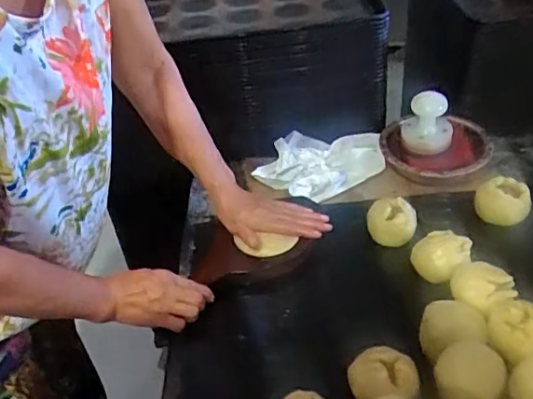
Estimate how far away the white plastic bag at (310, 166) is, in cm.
100.1
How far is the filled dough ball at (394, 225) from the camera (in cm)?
82.6
